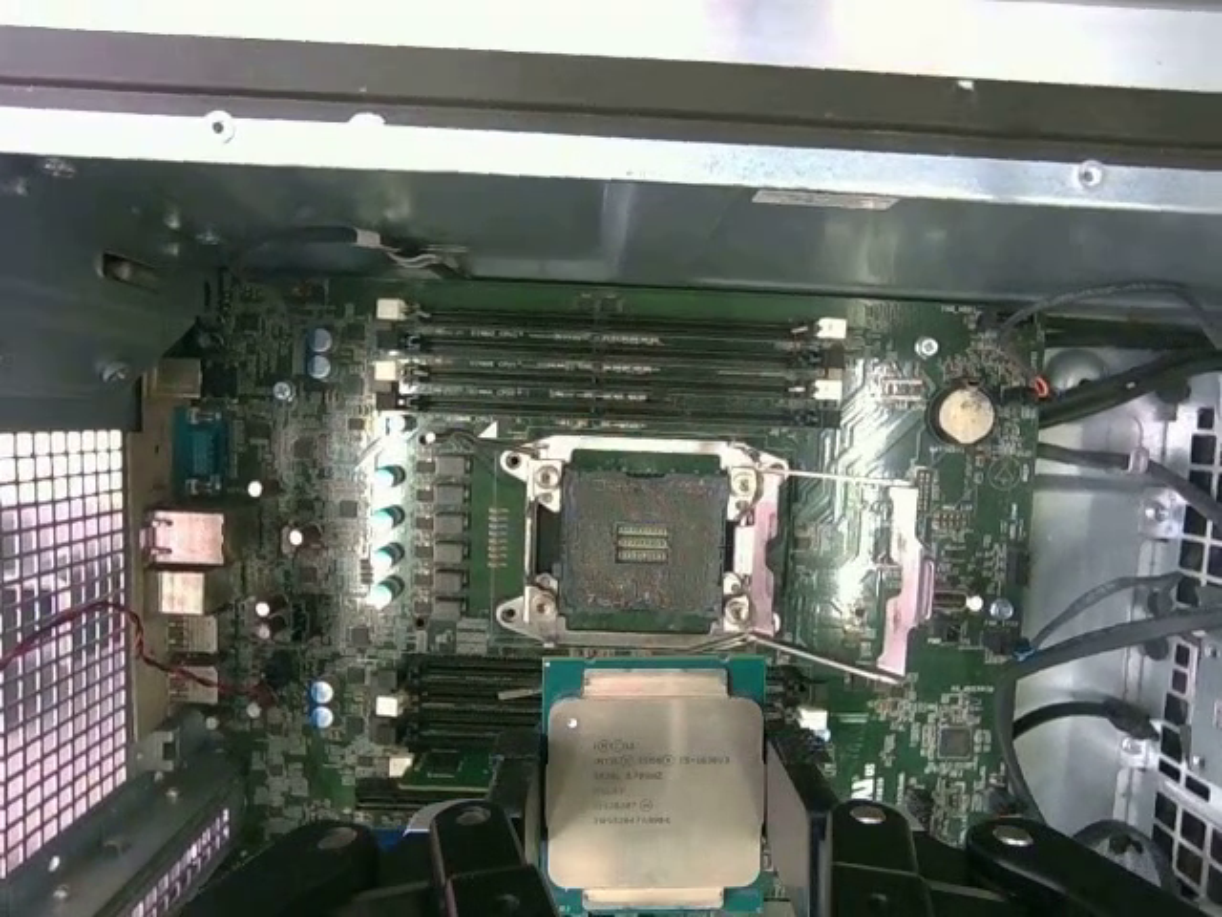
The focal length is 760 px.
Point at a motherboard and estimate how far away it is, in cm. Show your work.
Position in the image: (289, 383)
Edges: (219, 559), (1027, 573)
Span in the image = √((1027 − 219)² + (573 − 559)²) = 808 px
Physical span ≈ 28.5 cm
Depth = focal length × physical span / span in the image = 760 × 28.5 / 808 = 26.8 cm
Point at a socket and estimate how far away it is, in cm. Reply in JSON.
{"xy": [640, 545], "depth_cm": 27.3}
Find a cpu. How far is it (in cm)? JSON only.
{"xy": [650, 791], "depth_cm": 14.4}
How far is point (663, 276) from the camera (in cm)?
25.9
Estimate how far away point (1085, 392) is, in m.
0.28
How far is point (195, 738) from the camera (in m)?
0.27
